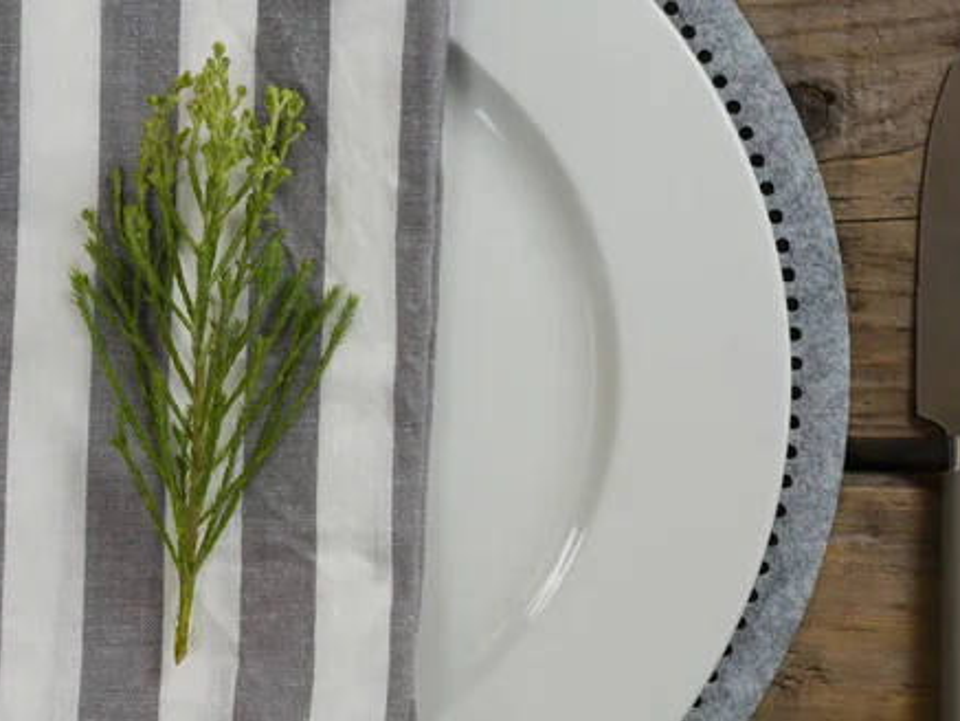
**Question:** What distance separates the green cypress sprig at x=203, y=308 from the camera? Answer in cm. Return JSON.
**Answer:** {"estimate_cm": 52.8}

**Question:** longest dimension the green cypress sprig at x=203, y=308
Answer in cm. Return JSON.
**Answer:** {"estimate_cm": 16.7}

**Question:** How far should the jaws open to grab the green cypress sprig at x=203, y=308? Answer in cm. Return JSON.
**Answer:** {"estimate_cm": 7.5}

